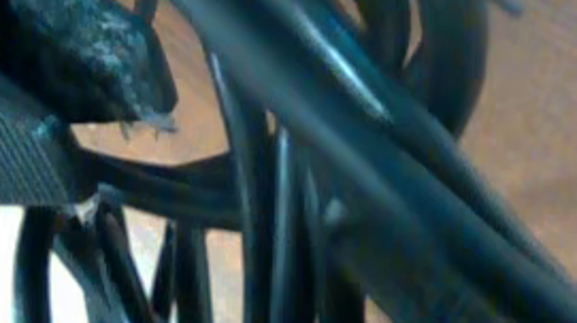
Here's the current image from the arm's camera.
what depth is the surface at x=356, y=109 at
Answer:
0.08 m
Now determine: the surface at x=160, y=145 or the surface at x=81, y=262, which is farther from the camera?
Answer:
The surface at x=160, y=145
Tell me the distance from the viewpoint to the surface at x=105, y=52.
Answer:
0.09 m
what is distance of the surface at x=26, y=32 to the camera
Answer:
0.09 m
